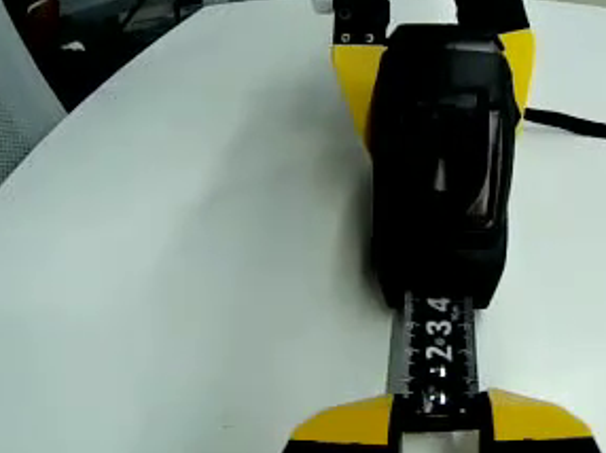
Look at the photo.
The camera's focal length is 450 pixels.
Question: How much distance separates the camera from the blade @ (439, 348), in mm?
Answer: 131mm

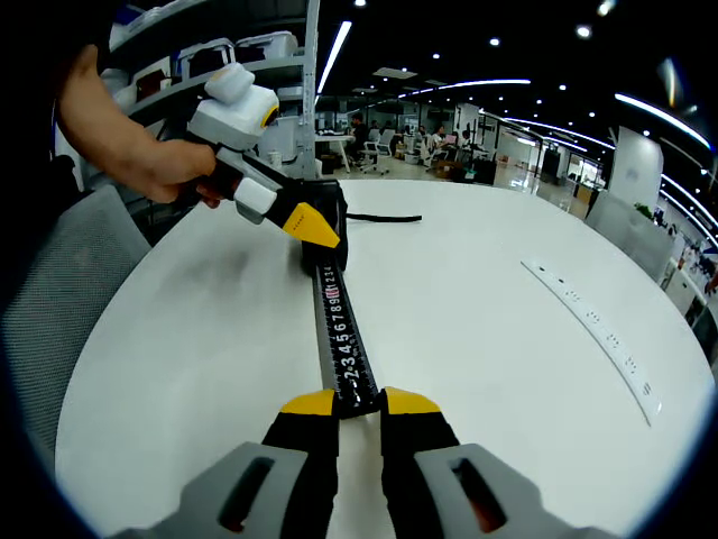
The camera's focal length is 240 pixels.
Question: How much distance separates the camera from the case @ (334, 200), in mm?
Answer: 214mm

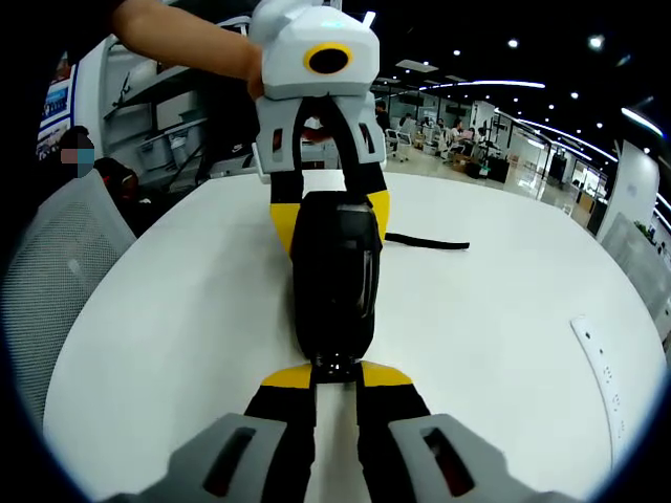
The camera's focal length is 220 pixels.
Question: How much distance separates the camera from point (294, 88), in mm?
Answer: 113mm

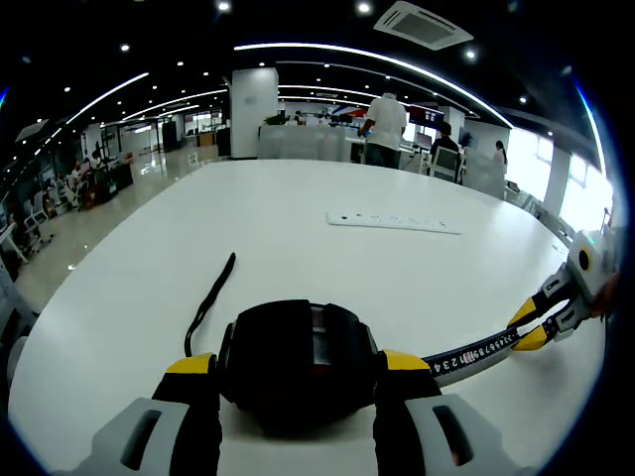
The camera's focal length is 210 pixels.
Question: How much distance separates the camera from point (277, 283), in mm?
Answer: 226mm

